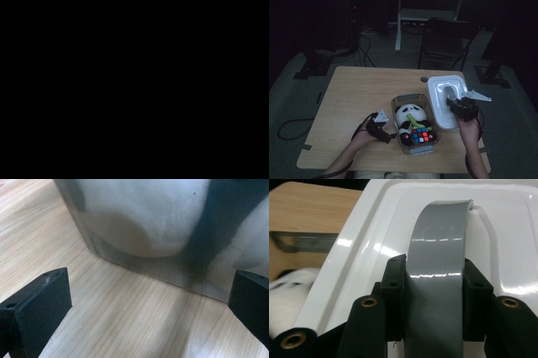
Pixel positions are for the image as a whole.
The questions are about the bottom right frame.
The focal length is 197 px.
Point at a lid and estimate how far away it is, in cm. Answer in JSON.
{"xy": [534, 245], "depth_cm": 16.1}
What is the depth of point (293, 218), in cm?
48.9
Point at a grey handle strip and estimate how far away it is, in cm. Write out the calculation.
Location: (436, 267)
Edges: (407, 284), (462, 287)
Size in the image = sqrt((462 - 407)^2 + (287 - 284)^2) = 55 px
True size: about 2.4 cm
Depth = focal length * true size / size in the image = 197 * 2.4 / 55 = 8.6 cm
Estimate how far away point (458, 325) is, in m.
0.08
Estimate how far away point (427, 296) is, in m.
0.09
